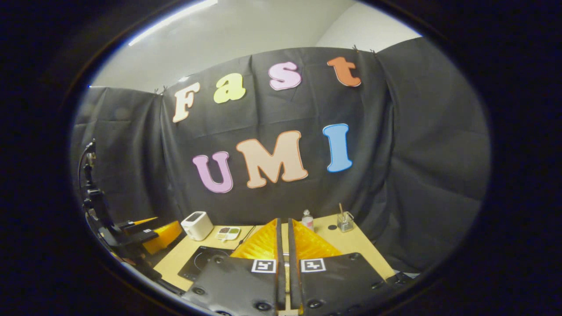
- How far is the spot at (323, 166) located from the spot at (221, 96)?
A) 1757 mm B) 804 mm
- B) 804 mm
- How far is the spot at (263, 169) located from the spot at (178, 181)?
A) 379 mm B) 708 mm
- B) 708 mm
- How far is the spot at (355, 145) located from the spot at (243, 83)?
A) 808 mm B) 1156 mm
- A) 808 mm
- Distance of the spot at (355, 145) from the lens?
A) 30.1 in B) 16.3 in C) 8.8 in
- A) 30.1 in
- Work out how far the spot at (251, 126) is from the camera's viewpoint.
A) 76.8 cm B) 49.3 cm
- A) 76.8 cm
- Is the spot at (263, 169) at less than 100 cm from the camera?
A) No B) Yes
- B) Yes
